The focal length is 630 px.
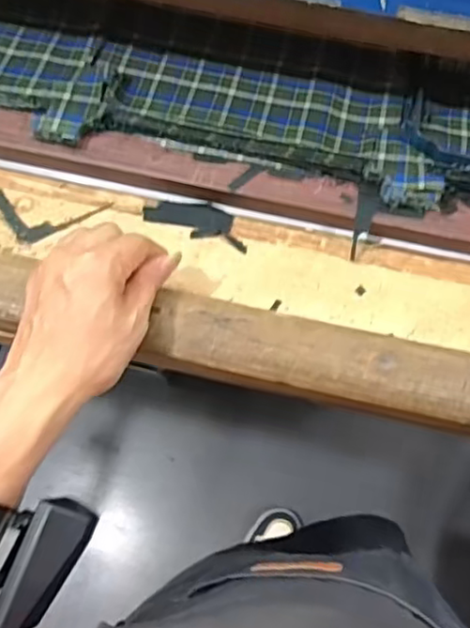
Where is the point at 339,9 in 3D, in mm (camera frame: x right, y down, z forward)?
(72, -211, 409)

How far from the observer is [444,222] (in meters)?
0.469

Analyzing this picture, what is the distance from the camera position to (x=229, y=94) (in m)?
0.508

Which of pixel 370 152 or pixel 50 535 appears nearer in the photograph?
pixel 50 535

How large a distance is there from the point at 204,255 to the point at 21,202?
0.160 m

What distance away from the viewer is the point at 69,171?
522mm

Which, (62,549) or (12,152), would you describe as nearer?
(62,549)

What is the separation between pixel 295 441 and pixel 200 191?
100.4 centimetres

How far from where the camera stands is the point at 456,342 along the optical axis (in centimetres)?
46.5

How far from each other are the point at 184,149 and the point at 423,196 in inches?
7.64

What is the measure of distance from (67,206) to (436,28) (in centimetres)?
32.0

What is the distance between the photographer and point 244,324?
1.449ft

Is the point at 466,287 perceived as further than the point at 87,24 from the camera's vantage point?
No

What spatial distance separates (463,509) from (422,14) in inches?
45.29

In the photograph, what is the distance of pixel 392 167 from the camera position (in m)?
0.466

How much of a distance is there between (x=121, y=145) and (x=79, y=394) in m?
0.220

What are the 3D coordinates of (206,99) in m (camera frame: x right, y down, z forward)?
(-0.022, -0.179, 0.506)

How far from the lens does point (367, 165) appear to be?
1.551 ft

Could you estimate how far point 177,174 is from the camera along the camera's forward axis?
49.9cm

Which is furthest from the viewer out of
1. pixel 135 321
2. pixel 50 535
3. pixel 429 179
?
pixel 429 179

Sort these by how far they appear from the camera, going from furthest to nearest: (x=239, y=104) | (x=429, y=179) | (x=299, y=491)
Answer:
(x=299, y=491) > (x=239, y=104) > (x=429, y=179)

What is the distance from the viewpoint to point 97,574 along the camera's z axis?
53.72 inches

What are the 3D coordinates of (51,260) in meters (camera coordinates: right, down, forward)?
(-0.115, -0.036, 0.407)
